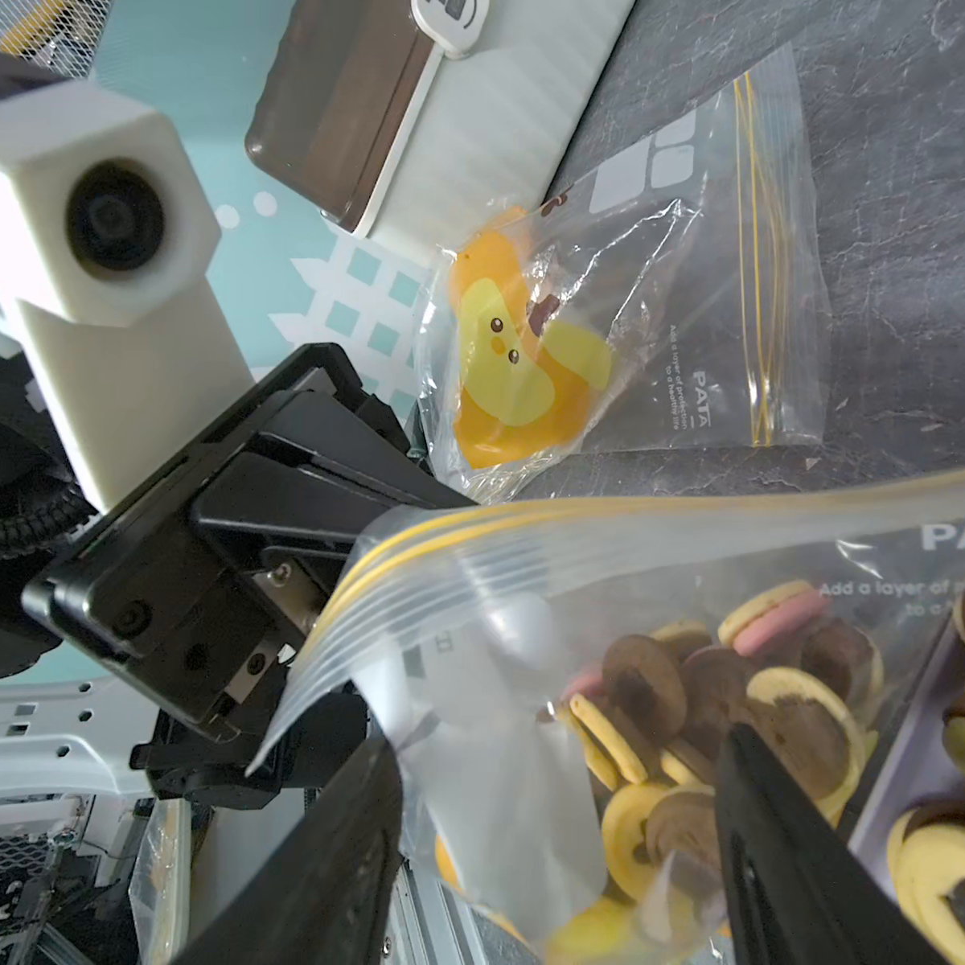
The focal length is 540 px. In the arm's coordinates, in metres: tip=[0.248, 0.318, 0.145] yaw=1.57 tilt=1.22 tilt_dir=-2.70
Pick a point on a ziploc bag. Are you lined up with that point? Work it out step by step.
Ziploc bag: pixel (626, 316)
Spot straight below the gripper: (868, 798)
Error right in the picture ~ -0.042 m
Error up in the picture ~ 0.194 m
Picture right, in the arm's axes = (cos(yaw), sin(yaw)) = (cos(1.57), sin(1.57)) = (0.001, 1.000)
Picture up, in the arm's axes = (-sin(yaw), cos(yaw)) = (-1.000, 0.001)
Move = error right * picture right + error up * picture up = -0.042 * (0.001, 1.000) + 0.194 * (-1.000, 0.001) = (-0.194, -0.042) m
Target = tip + move = (0.248, 0.318) + (-0.194, -0.042) = (0.054, 0.276) m
Distance to move = sqrt((-0.194)**2 + (-0.042)**2) = 0.198 m
Lined up (within 0.02 m)? 0.198 >= 0.02, so no
